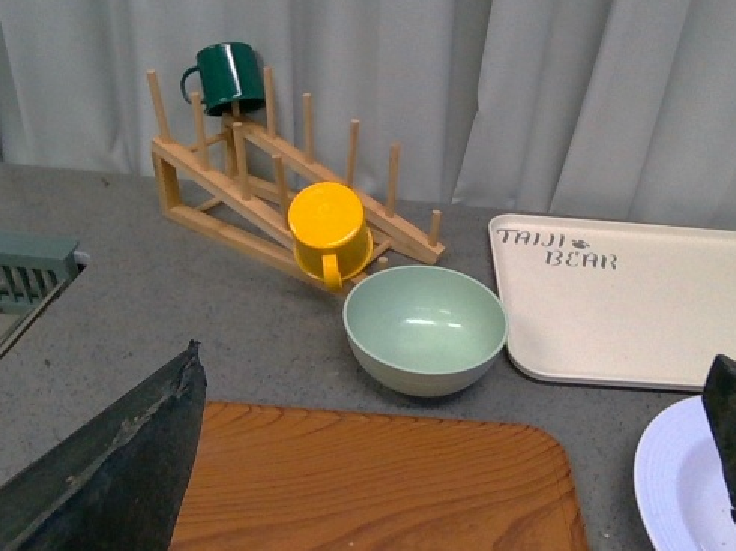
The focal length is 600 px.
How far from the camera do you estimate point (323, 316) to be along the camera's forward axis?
0.579 meters

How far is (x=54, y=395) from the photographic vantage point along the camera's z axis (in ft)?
1.595

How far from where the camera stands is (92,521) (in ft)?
0.231

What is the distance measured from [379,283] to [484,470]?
18.6cm

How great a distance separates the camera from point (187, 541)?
376mm

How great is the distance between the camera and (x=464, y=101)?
0.706 m

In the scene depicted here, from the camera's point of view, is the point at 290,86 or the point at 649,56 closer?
the point at 649,56

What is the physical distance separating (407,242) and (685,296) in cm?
30.4

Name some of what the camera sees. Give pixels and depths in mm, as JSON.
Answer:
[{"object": "dark green mug", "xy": [227, 74], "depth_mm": 693}]

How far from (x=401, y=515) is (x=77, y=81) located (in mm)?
656

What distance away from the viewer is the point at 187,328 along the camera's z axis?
1.838 ft

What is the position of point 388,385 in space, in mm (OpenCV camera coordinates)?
(16, 86, 472)

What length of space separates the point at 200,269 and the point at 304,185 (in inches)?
7.15

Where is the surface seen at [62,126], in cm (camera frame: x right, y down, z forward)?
(-39.8, -19.4, 79.0)

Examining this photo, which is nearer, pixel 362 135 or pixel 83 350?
pixel 83 350

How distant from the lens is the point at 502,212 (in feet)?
2.537

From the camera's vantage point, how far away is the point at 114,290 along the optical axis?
0.608 m

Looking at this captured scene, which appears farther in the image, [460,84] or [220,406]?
[460,84]
